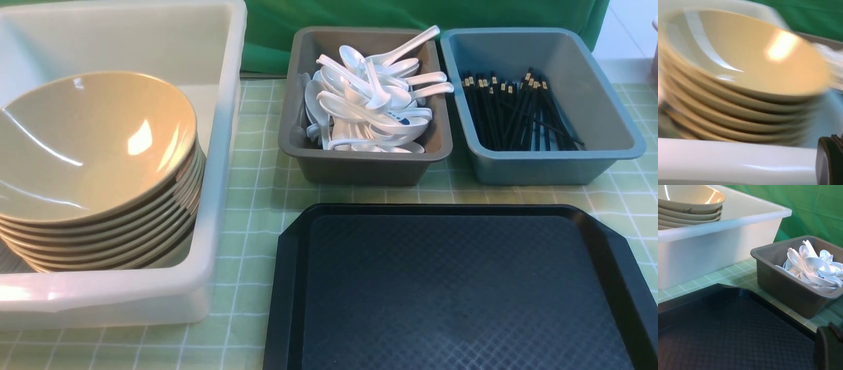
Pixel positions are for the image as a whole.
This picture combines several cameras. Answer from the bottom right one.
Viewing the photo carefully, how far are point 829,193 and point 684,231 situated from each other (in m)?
0.450

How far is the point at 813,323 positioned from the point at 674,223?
0.356m

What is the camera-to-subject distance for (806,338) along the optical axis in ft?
1.473

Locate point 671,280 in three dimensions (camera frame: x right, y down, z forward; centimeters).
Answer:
(-16.9, 0.6, 50.0)

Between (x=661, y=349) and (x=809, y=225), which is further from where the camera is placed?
(x=809, y=225)

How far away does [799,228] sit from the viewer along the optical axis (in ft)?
2.570

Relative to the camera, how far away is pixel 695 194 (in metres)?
0.587

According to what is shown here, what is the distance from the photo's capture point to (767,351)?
40.6 cm

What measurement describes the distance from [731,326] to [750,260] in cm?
28.4

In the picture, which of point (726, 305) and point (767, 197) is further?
point (767, 197)

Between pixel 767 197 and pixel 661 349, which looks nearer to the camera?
pixel 661 349

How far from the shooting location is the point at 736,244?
59.8cm

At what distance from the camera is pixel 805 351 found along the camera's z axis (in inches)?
16.52

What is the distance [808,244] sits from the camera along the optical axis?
0.598 meters

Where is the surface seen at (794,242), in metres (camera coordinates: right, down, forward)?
(0.120, -0.096, 0.642)

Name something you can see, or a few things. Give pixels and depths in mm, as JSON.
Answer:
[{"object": "black textured tray", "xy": [717, 334], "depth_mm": 421}]

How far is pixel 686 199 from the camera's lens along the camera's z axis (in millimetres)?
583

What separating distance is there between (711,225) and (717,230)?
1.9 cm
